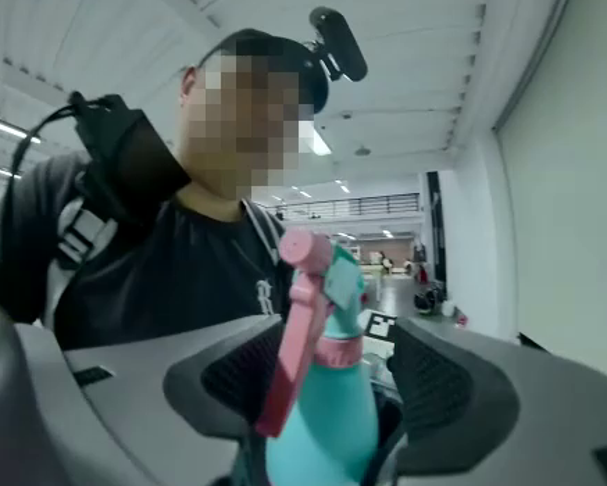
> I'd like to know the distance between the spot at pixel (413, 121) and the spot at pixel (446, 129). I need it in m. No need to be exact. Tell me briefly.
Just about 0.5 m.
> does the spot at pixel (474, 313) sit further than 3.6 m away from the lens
No.
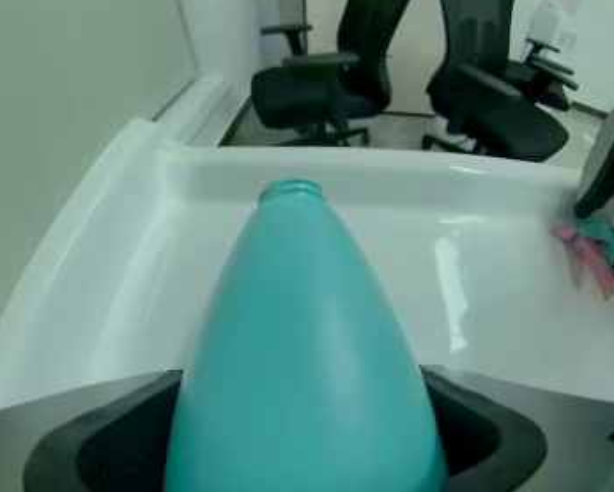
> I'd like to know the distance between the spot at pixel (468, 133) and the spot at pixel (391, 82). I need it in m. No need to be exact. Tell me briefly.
Just about 1.0 m.
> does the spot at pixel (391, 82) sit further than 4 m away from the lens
No.
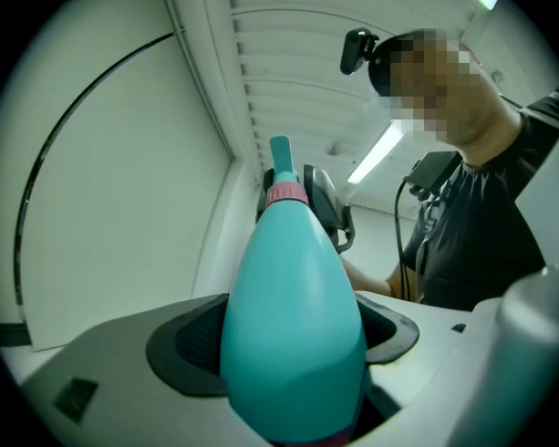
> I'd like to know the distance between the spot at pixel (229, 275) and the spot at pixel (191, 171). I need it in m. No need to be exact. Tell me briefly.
Just about 1.8 m.
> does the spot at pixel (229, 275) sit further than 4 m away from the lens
No.
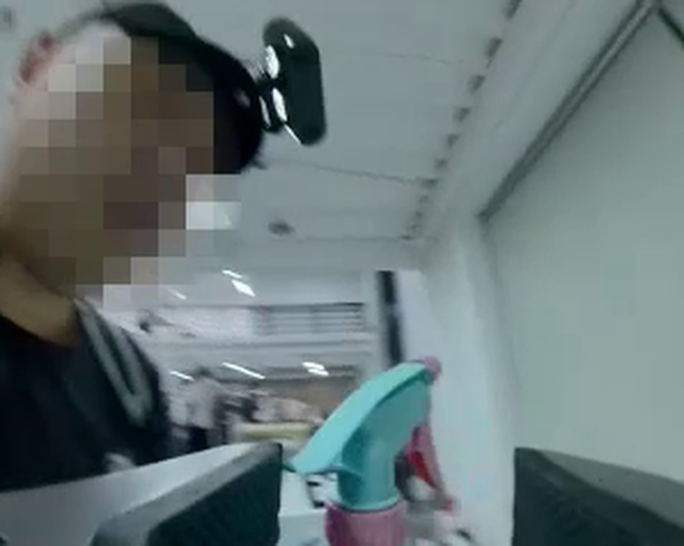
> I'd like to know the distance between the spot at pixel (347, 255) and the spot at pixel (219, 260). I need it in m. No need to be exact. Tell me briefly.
Just about 1.4 m.
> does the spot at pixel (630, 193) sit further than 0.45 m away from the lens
Yes.
